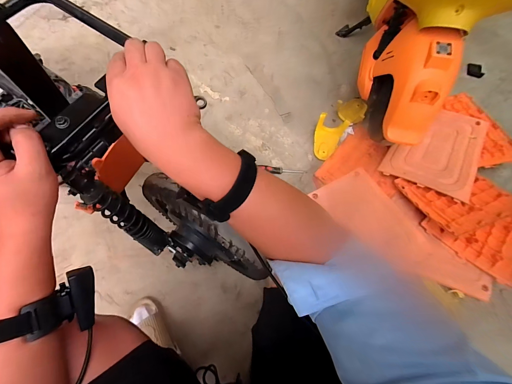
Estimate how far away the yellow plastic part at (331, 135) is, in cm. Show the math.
Edges: (323, 112), (322, 160)
Actual span: about 19.2 cm
Apparent span = sqrt((323 - 322)^2 + (160 - 112)^2) = 48 px
Focal length: about 260 px
Distance = focal length * actual span / apparent span = 260 * 19.2 / 48 = 104.0 cm
